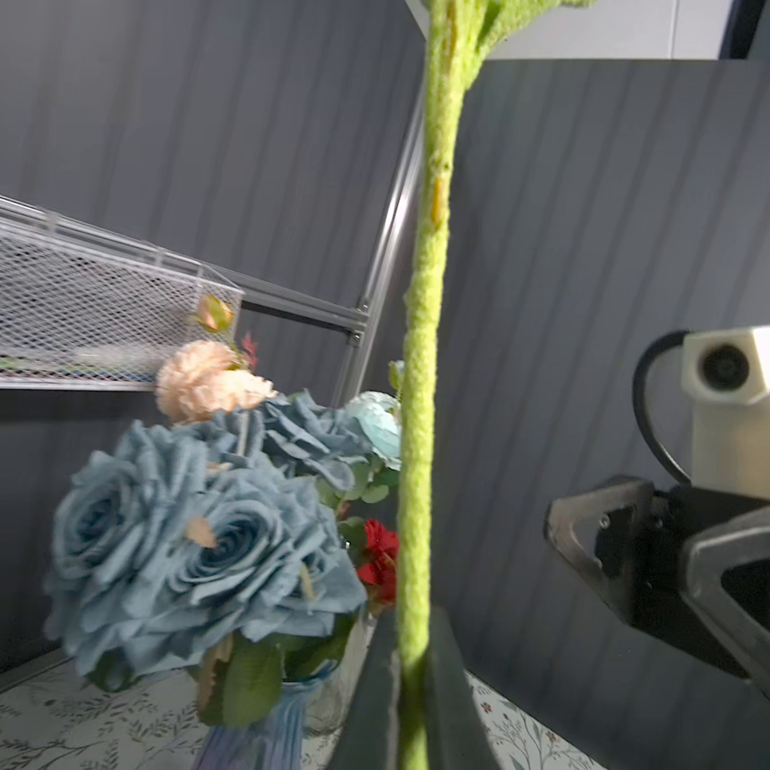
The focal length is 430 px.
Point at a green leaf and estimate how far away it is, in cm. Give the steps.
Location: (251, 677)
Edge pixels: (224, 678), (280, 689)
Span in the image = sqrt((280 - 224)^2 + (689 - 678)^2) = 57 px
Physical span: about 3.4 cm
Depth = focal length * physical span / span in the image = 430 * 3.4 / 57 = 25.6 cm
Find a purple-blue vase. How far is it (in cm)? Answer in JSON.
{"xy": [260, 747], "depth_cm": 33.5}
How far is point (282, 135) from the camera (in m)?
0.580
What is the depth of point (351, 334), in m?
0.849
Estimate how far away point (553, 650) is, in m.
0.694
